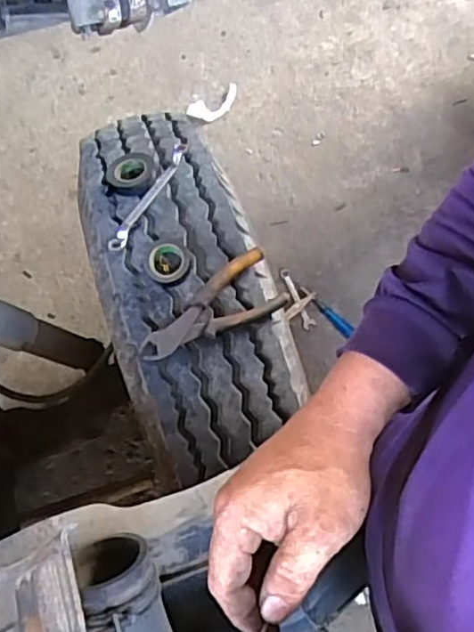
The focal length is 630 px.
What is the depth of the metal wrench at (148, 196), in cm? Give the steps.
Edges: (185, 144), (113, 251)
Real size across the view ≈ 15.0 cm
Apparent size = √((185 - 113)² + (251 - 144)²) = 129 px
Depth = focal length · real size / apparent size = 630 · 15.0 / 129 = 73.3 cm
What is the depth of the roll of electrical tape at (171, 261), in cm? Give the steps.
Edges: (147, 263), (190, 263)
Real size across the view ≈ 4.7 cm
Apparent size = 190 - 147 = 43 px
Depth = focal length · real size / apparent size = 630 · 4.7 / 43 = 68.9 cm
